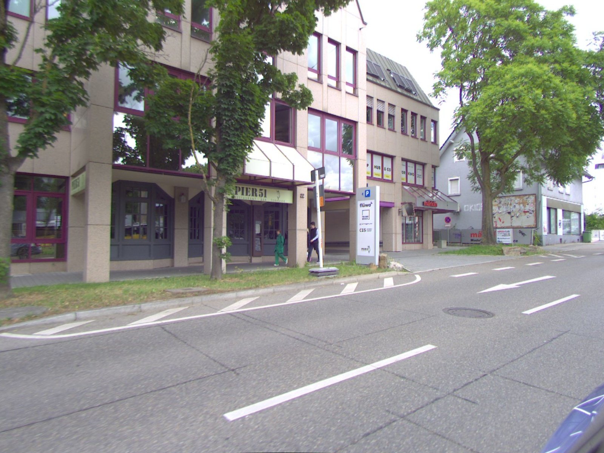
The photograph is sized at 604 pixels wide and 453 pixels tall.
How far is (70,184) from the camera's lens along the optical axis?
12542 millimetres

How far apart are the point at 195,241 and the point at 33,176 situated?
620 centimetres

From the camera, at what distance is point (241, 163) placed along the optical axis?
10010mm

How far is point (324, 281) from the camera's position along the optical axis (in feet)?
31.8

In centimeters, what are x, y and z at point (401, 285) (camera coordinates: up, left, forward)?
(-142, -249, 955)

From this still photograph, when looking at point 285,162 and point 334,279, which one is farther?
point 285,162

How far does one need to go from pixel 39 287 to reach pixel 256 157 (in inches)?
277

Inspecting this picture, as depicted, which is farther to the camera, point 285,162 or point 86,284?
point 285,162

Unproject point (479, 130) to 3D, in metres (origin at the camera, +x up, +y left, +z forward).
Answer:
(5.60, -10.73, 23.10)

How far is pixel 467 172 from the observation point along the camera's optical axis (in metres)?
34.4

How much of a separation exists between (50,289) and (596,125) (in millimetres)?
24183

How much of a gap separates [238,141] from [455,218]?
29.8m

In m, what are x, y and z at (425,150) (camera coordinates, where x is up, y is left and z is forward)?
(5.20, -8.72, 27.00)

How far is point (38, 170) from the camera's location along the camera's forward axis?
12041 millimetres

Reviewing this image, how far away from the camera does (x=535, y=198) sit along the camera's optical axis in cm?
3027

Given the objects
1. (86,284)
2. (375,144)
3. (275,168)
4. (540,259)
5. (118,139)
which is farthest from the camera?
(375,144)

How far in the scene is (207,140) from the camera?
1049cm

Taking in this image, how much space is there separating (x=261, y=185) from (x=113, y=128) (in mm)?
6205

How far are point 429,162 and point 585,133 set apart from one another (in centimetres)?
917

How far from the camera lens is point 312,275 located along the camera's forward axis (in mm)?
9928

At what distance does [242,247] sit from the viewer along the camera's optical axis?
1743cm

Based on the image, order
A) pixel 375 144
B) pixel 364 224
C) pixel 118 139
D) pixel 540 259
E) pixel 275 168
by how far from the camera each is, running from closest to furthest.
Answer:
pixel 118 139, pixel 275 168, pixel 364 224, pixel 540 259, pixel 375 144

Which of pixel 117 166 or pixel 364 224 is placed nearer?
pixel 117 166
